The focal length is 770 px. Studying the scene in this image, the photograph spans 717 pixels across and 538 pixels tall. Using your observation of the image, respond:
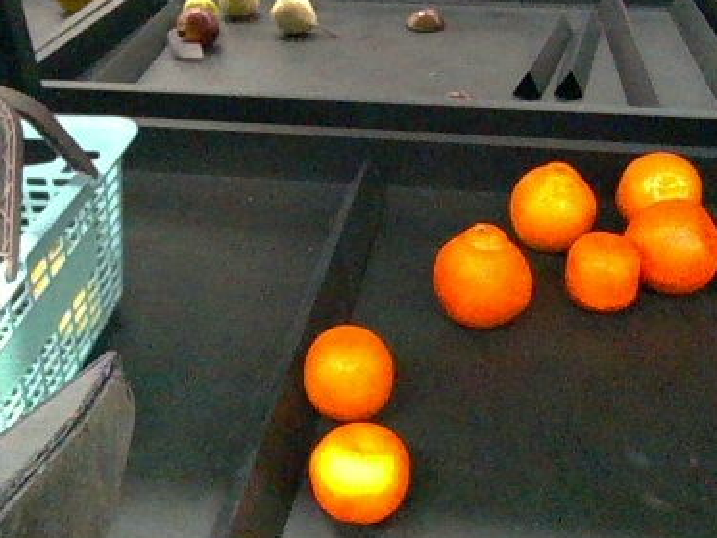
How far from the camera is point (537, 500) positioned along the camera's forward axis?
0.609 meters

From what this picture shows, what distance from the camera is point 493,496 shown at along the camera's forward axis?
61.3 cm

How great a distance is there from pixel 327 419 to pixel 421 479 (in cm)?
10.1

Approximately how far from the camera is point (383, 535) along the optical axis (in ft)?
1.929

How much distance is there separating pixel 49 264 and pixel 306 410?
0.238m

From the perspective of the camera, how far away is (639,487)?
615 millimetres

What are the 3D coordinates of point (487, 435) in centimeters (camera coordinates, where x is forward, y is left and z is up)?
(66.3, -11.0, -14.0)

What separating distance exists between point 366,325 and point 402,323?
0.037 m

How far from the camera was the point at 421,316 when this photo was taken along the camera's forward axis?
2.580 ft

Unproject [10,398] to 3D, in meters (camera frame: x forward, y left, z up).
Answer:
(0.543, 0.242, -0.090)

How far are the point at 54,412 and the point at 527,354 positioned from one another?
0.680 meters

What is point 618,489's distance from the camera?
0.614 meters

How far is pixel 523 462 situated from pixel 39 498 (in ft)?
1.959

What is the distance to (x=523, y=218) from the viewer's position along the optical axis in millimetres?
851

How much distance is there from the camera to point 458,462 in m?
0.639

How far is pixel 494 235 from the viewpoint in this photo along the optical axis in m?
0.764

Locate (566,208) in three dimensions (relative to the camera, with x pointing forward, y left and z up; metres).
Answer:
(0.831, -0.227, 0.067)

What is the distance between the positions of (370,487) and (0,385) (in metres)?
0.266
